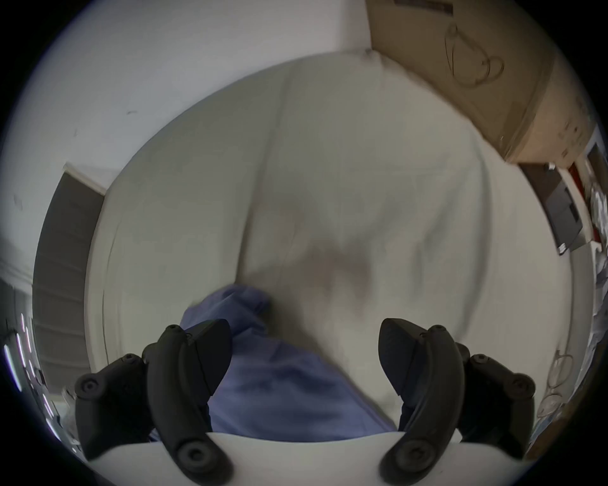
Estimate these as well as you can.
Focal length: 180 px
<question>Give me the range from the camera to the point at column 288, row 349. Answer in inches.</question>
<answer>Roughly 5.3 in.</answer>
<question>I need to know if the point at column 262, row 235 is closer than 3 in to the camera.</question>
<answer>No.</answer>
<question>depth check: the point at column 201, row 135 vs the point at column 413, row 159, which is farther</question>
<answer>The point at column 201, row 135.</answer>
<question>I'd like to know how much farther the point at column 247, row 202 is than the point at column 289, row 300 from where the camera is. Answer in inches.</question>
<answer>Roughly 1.7 in.</answer>
<question>The point at column 262, row 235 is how far from the point at column 201, row 135, in inches?</question>
<answer>Roughly 11.2 in.</answer>
<question>Guess how far the point at column 287, row 334 is from the lens. Answer in inches.</question>
<answer>Roughly 5.3 in.</answer>
<question>What is the true 3D distance from the point at column 247, row 202 to the point at column 289, row 300, in inches?</question>
<answer>Roughly 4.4 in.</answer>
<question>how far is the point at column 288, row 349 from the point at column 413, row 159 in real life
Answer in inches.</question>
<answer>Roughly 8.7 in.</answer>
